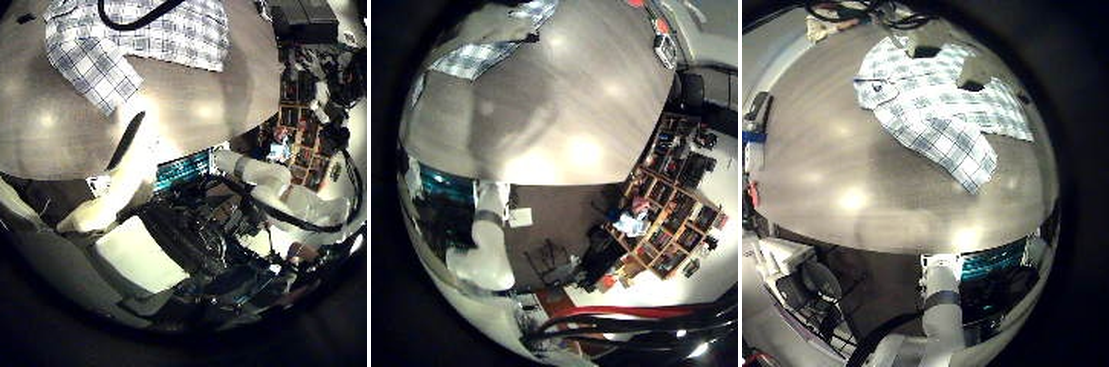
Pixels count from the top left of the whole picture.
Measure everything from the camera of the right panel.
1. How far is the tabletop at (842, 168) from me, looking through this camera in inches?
roughly 9.6 in
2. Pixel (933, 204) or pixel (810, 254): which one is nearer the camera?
pixel (933, 204)
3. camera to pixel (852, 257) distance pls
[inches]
roughly 37.3 in
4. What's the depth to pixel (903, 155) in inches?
roughly 10.1 in
